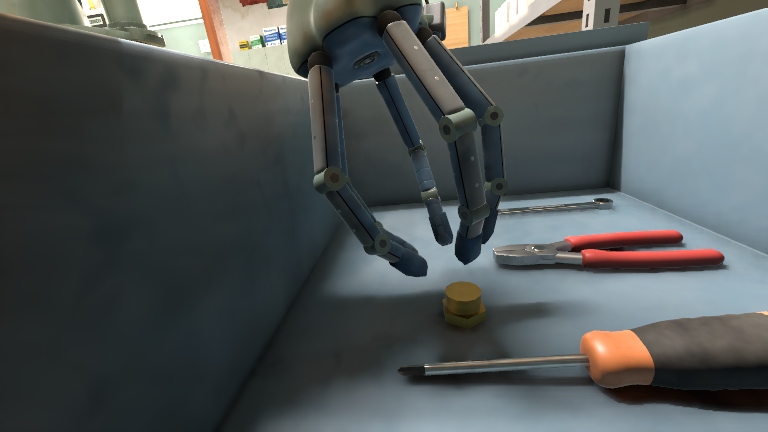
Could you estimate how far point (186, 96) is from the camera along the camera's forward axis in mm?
164

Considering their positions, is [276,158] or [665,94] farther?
[665,94]

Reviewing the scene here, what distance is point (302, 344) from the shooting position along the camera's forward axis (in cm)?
22.2

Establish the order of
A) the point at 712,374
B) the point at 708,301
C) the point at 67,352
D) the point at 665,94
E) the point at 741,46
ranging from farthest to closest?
the point at 665,94 → the point at 741,46 → the point at 708,301 → the point at 712,374 → the point at 67,352

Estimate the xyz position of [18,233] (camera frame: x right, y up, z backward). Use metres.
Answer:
(-0.106, -0.005, -0.092)

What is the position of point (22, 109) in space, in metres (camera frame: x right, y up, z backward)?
(-0.109, 0.032, -0.095)

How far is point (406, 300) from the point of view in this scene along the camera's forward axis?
0.257 metres

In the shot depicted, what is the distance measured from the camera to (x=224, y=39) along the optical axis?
2318 mm

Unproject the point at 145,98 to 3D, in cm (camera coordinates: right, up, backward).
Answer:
(-10.5, 5.2, -13.9)

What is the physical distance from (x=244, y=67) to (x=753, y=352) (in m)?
0.328

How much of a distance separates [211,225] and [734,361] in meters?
0.266

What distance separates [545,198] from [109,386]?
0.483 meters

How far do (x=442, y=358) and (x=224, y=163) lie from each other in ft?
0.591

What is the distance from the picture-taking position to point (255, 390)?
0.188 m

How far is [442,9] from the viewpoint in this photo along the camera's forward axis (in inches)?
9.93

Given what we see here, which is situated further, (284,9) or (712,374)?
(284,9)

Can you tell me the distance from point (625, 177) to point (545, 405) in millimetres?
395

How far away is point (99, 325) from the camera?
0.368 feet

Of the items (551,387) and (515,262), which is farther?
(515,262)

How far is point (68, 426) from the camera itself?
0.100m

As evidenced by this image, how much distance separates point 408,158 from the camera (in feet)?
1.575

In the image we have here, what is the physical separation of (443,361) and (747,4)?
42.32 inches

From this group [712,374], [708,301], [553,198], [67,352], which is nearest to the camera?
[67,352]
